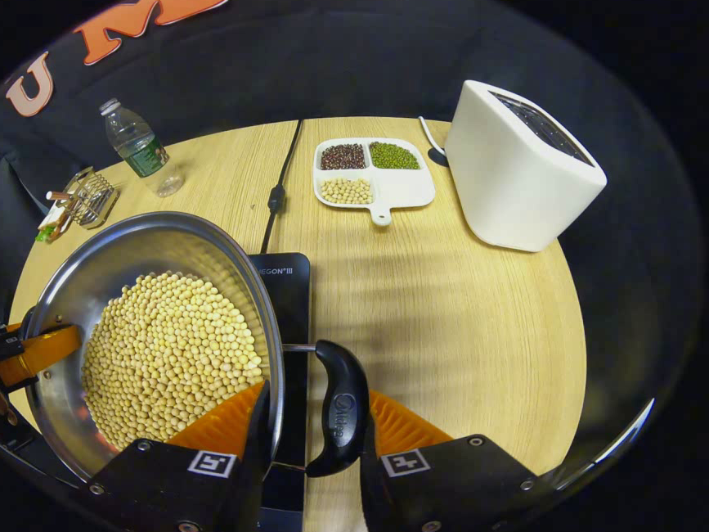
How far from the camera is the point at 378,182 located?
0.306 metres

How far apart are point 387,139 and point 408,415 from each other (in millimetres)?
383

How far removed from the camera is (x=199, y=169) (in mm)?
358

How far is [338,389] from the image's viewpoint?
11.3 centimetres

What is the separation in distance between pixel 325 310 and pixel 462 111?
31.7cm

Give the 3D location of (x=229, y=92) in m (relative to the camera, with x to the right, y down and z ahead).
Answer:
(-0.221, -0.395, 0.365)

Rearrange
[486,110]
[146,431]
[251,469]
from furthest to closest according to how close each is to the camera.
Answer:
1. [486,110]
2. [146,431]
3. [251,469]

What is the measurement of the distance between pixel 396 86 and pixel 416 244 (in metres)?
0.389

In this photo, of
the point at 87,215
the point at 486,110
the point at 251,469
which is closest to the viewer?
the point at 251,469

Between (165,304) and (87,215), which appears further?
(87,215)

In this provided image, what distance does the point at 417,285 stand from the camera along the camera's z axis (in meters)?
0.260

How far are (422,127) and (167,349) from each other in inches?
20.38

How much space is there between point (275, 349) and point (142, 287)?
172 millimetres

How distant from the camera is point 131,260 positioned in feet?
0.560

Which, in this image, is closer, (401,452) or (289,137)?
(401,452)

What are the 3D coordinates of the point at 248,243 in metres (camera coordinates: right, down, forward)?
(-0.121, -0.030, 0.283)

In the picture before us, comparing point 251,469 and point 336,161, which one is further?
point 336,161

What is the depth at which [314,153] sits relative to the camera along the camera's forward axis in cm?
36.3

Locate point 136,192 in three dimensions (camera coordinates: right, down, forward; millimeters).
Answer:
(-389, -162, 341)

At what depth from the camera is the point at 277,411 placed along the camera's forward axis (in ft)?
0.324

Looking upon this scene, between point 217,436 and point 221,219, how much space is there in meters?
0.297

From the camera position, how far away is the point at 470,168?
0.862 ft

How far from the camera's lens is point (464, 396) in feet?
0.675
